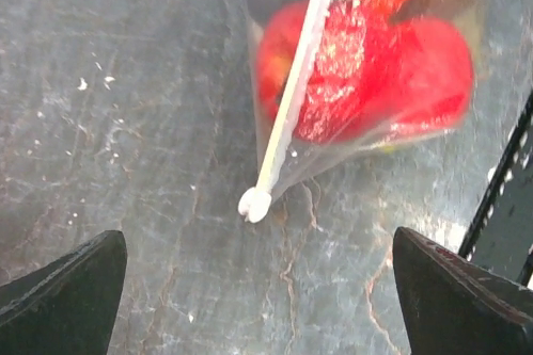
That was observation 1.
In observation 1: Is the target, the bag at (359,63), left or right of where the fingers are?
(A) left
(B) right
B
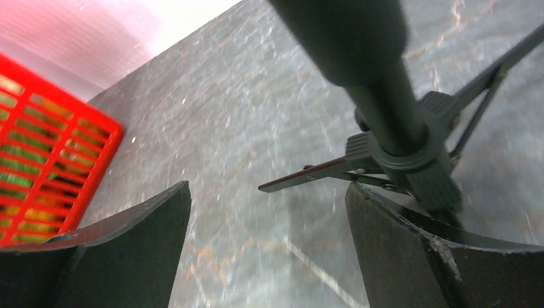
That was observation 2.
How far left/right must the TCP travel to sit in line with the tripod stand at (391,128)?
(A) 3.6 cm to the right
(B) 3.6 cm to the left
A
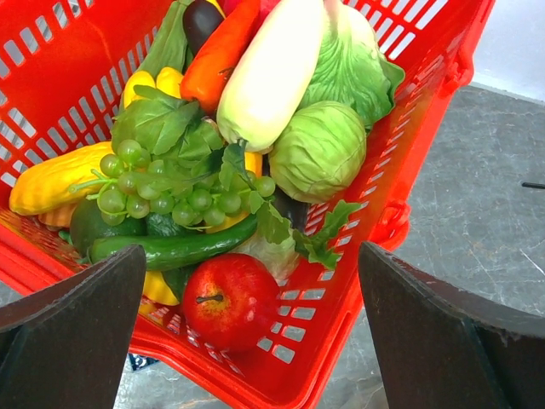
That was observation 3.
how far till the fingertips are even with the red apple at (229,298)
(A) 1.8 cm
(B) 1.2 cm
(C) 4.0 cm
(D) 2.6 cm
C
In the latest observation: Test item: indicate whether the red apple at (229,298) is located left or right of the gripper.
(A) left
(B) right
A
